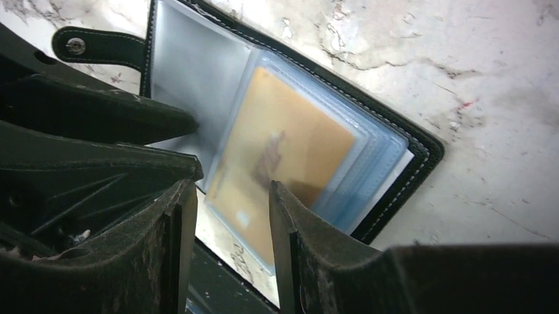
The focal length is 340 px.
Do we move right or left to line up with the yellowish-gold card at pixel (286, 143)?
Going by the photo, right.
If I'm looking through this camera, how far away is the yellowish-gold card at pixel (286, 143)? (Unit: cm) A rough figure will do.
That's 16 centimetres.
